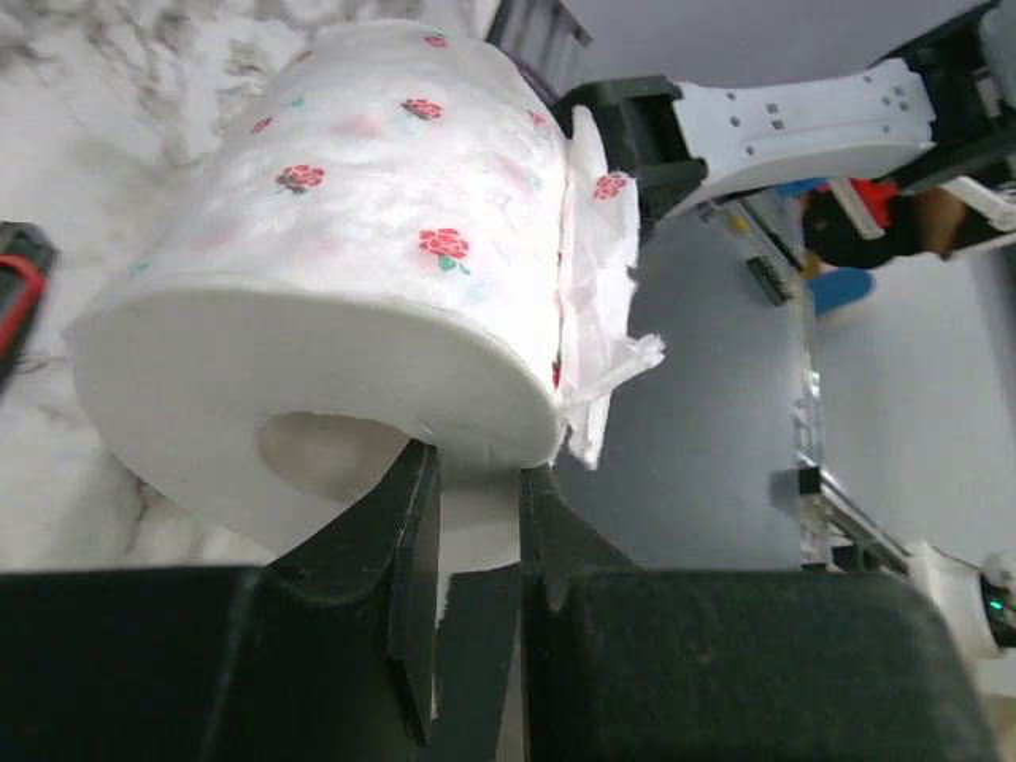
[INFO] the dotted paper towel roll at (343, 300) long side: 0.142 meters
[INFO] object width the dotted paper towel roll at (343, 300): 0.094 meters
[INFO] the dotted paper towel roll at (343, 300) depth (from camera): 0.102 meters
